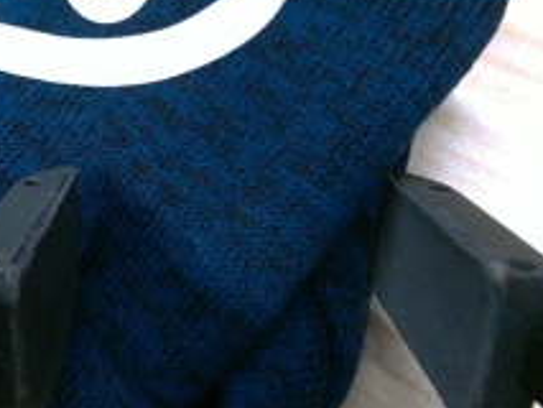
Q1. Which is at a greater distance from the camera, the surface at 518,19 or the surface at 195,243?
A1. The surface at 518,19

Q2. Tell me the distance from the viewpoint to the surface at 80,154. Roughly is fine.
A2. 87 mm

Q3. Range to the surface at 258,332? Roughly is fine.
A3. 83 mm

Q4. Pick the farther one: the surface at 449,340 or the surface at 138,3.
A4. The surface at 138,3

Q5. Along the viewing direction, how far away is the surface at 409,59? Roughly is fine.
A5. 97 mm

